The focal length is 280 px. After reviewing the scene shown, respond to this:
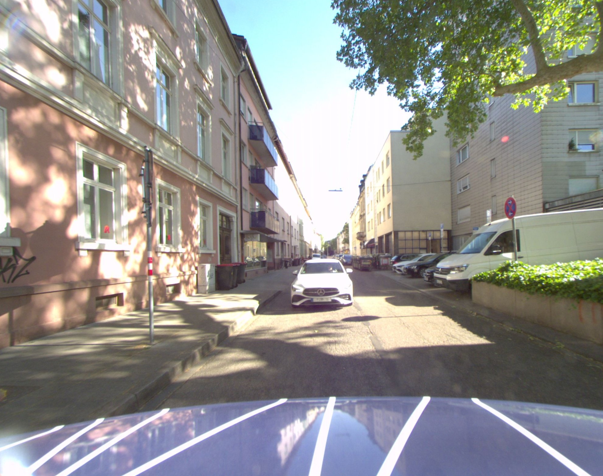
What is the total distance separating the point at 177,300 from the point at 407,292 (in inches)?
344

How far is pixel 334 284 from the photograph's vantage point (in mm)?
8054

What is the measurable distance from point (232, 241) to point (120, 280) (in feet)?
26.7

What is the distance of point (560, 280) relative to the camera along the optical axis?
5.14 meters

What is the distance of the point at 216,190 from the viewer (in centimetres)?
1293

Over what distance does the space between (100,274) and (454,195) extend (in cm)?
2801

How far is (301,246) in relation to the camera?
165 feet

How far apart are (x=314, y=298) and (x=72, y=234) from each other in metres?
5.24

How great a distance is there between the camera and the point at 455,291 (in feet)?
27.1

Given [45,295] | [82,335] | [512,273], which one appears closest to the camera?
[45,295]

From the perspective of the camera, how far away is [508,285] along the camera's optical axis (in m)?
6.03

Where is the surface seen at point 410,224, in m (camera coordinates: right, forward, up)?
(11.10, 27.13, 1.30)

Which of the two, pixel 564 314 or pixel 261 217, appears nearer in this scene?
pixel 564 314

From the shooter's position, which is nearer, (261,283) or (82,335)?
(82,335)

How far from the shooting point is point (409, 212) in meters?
27.2

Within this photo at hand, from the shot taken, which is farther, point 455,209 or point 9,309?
point 455,209

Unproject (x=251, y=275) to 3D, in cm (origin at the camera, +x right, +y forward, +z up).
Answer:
(-301, 1776, -242)

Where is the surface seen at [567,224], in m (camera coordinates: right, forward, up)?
(8.33, 7.83, 0.43)

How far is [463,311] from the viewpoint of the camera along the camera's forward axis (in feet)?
23.7

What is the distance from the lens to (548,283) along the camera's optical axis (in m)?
4.95

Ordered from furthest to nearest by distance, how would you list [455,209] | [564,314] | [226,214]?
[455,209], [226,214], [564,314]

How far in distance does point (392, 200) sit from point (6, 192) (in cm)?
2669

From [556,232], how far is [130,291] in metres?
12.2
